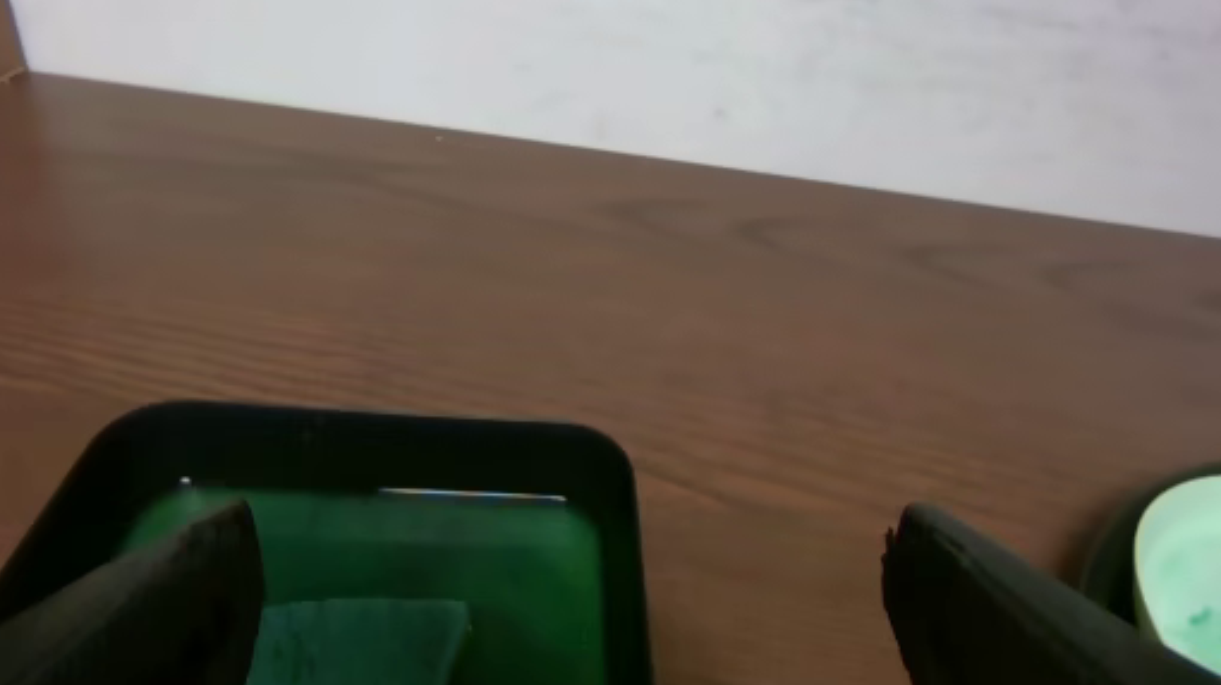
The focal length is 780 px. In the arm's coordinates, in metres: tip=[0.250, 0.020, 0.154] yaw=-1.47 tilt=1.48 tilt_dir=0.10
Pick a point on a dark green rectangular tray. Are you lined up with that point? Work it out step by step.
Dark green rectangular tray: at (465, 508)
Spot straight below the gripper: below the image
Gap right in the image: about -0.028 m
Gap up in the image: about 0.145 m
Image right, in the arm's axes = (cos(yaw), sin(yaw)) = (cos(-1.47), sin(-1.47)) = (0.101, -0.995)
Image up, in the arm's axes = (-sin(yaw), cos(yaw)) = (0.995, 0.101)
Move = gap right * image right + gap up * image up = -0.028 * (0.101, -0.995) + 0.145 * (0.995, 0.101) = (0.141, 0.043) m
Goal = tip + move = (0.250, 0.020) + (0.141, 0.043) = (0.391, 0.063) m
Distance to move = sqrt(0.141^2 + 0.043^2) = 0.147 m
Lined up (within 0.02 m)? 0.147 >= 0.02, so no
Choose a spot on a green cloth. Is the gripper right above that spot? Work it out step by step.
Green cloth: at (369, 647)
Spot straight below the gripper: below the image
Gap right in the image: about -0.045 m
Gap up in the image: about 0.069 m
Image right, in the arm's axes = (cos(yaw), sin(yaw)) = (cos(-1.47), sin(-1.47)) = (0.101, -0.995)
Image up, in the arm's axes = (-sin(yaw), cos(yaw)) = (0.995, 0.101)
Move = gap right * image right + gap up * image up = -0.045 * (0.101, -0.995) + 0.069 * (0.995, 0.101) = (0.064, 0.052) m
Goal = tip + move = (0.250, 0.020) + (0.064, 0.052) = (0.314, 0.072) m
Distance to move = sqrt(0.064^2 + 0.052^2) = 0.082 m
Lined up (within 0.02 m)? 0.082 >= 0.02, so no
